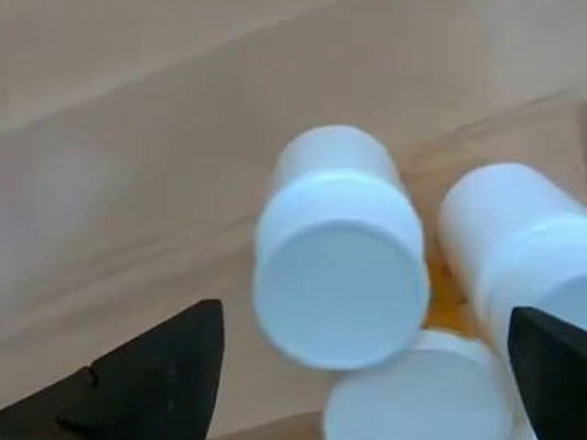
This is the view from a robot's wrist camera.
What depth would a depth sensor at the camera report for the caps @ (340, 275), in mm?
103 millimetres from the camera.
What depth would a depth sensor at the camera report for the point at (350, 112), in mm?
Its depth is about 161 millimetres.
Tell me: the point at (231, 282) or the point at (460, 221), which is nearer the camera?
The point at (460, 221) is closer.
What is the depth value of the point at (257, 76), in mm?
It's about 159 millimetres away.
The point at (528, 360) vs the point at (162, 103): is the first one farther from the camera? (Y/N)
N
